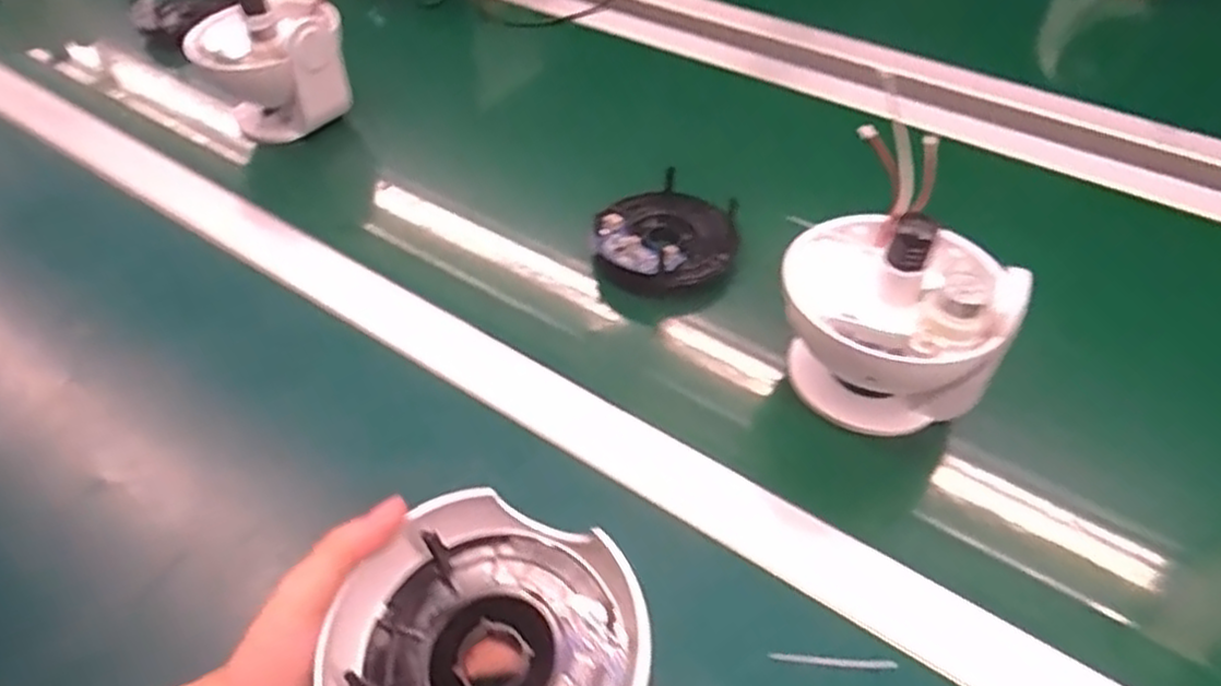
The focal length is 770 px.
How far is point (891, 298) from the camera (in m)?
0.377
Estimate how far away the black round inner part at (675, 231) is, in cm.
53.8
